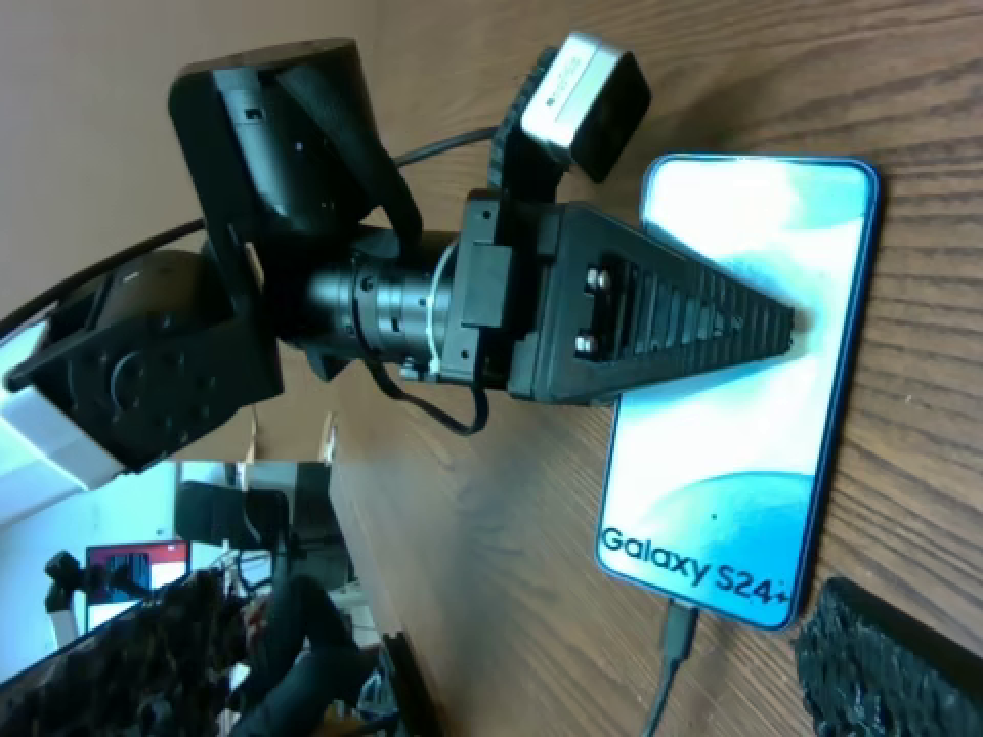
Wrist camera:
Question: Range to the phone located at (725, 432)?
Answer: I'd say 23.9 centimetres.

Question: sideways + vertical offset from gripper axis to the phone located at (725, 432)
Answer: Aligning the claw with the phone located at (725, 432) in the end effector's frame takes 6.9 centimetres to the right and 5.0 centimetres down.

